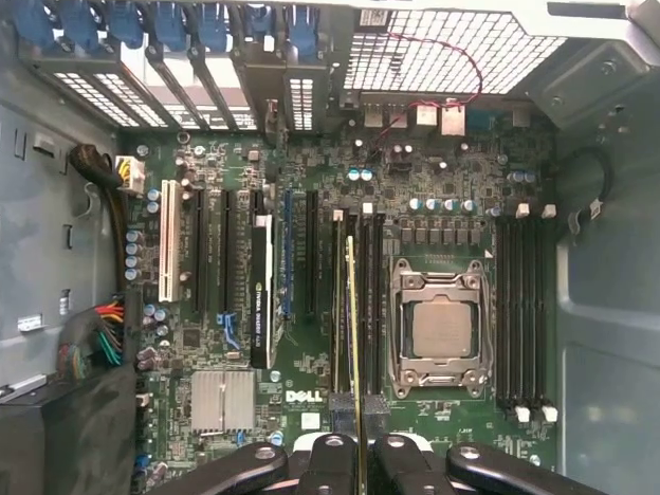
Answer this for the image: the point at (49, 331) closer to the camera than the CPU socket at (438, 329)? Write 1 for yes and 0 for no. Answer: 1
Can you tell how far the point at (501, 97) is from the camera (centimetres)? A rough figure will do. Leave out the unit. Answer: 29
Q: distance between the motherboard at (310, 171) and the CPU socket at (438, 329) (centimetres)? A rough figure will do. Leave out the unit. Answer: 15
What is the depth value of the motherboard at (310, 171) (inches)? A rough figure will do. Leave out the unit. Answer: 12
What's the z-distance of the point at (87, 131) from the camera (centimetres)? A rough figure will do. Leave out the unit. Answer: 26
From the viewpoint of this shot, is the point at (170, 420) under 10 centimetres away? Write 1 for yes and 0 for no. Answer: 0
